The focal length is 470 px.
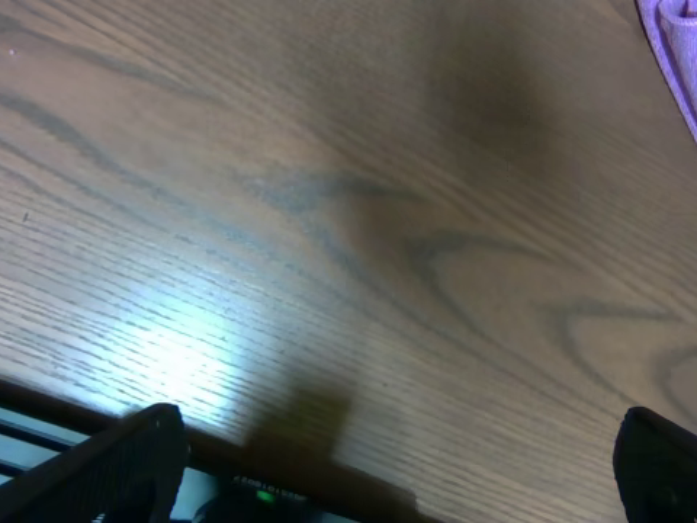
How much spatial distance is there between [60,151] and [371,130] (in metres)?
0.18

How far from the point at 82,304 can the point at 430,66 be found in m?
0.26

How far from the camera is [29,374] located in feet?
0.95

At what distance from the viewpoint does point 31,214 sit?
0.951ft

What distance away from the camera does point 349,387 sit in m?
0.31

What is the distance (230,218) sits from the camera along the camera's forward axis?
0.985ft

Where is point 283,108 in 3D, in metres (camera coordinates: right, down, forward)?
(-0.040, -0.097, 0.303)

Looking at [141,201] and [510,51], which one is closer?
[141,201]

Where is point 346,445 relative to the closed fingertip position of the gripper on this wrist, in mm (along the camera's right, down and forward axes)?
(-10, 86, 213)

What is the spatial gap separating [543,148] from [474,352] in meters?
0.15

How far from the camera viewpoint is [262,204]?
0.30 meters

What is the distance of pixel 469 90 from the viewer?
1.031ft

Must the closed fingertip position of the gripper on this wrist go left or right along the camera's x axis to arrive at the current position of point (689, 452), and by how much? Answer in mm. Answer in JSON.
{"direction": "right", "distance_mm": 44}

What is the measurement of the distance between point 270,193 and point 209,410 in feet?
0.46

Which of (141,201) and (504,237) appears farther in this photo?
(504,237)

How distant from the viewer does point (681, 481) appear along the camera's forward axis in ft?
0.23

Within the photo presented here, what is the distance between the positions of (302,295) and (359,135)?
109 millimetres

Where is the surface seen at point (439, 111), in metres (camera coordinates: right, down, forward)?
(0.061, -0.101, 0.312)

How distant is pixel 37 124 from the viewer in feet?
0.95

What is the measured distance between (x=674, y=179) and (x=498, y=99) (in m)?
0.15

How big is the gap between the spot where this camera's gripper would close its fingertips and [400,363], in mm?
220

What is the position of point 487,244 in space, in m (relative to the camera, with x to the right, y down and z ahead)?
(0.095, -0.011, 0.316)

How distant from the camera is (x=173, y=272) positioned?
29.7 centimetres

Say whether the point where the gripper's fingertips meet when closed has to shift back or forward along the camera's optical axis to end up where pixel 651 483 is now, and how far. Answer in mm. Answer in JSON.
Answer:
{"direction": "back", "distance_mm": 17}

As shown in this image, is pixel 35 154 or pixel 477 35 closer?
pixel 35 154
